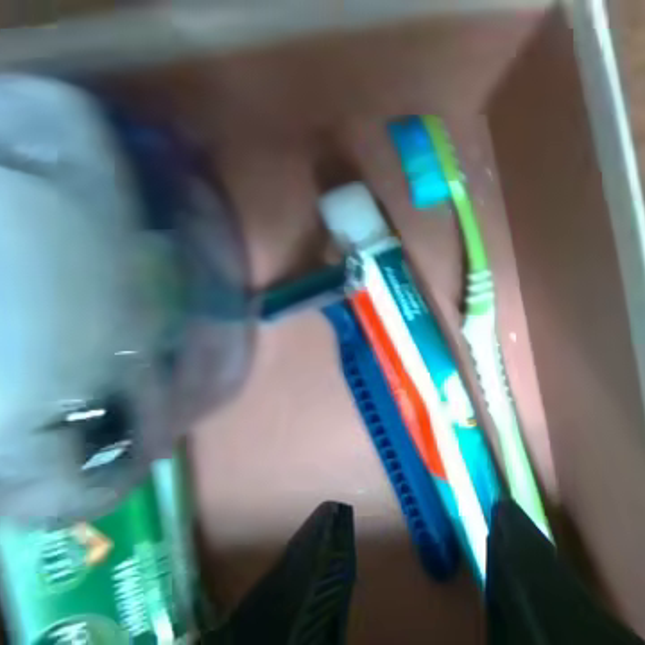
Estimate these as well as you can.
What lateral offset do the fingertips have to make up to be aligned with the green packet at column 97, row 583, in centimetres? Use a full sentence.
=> Taken left-right from the claw, the green packet at column 97, row 583 is located 8.9 cm to the left.
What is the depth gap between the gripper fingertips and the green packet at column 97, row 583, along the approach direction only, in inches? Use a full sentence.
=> In the pointing direction, the distance still to close between the jaws and the green packet at column 97, row 583 is 1.8 in.
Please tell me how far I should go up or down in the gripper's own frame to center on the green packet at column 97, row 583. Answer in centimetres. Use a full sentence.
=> The up/down move of the end effector in its own frame that lines it up with the green packet at column 97, row 583 is 7.0 cm down.
